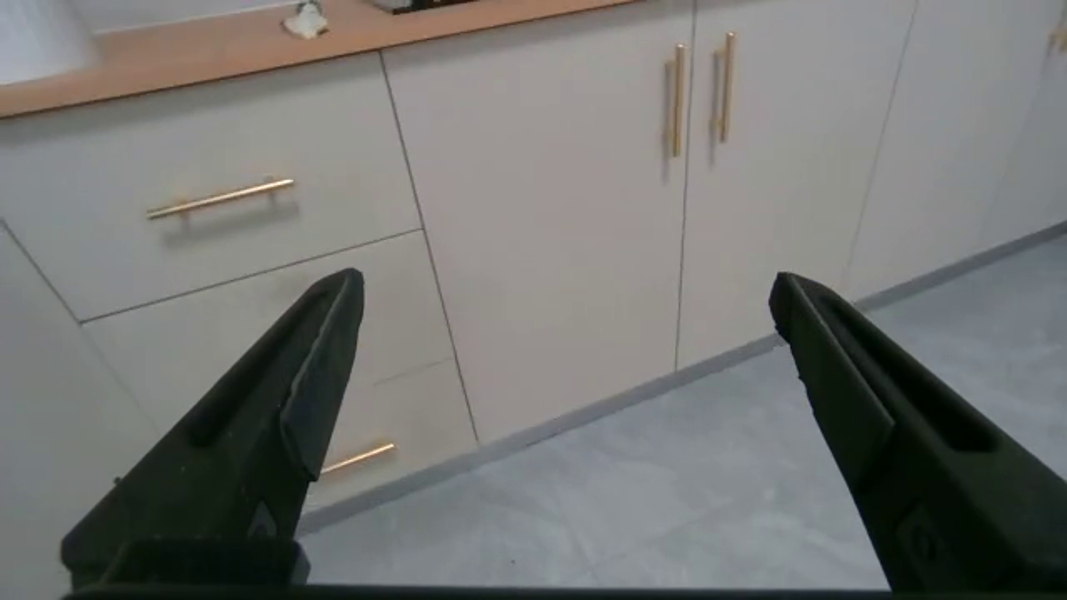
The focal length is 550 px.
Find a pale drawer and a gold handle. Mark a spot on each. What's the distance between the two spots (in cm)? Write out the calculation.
Pale drawer: at (105, 160), depth ≈ 54.3 cm
Gold handle: at (272, 185), depth ≈ 61.0 cm
Gap in the image plane ≈ 13.6 cm
Depth gap = 61.0 − 54.3 = 6.7 cm
Straight-line distance = √(gap in the image plane² + depth gap²) = √(13.6² + 6.7²) = 15.2 cm
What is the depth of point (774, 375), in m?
1.156
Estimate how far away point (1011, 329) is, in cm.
119.1
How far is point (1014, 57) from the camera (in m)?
1.016
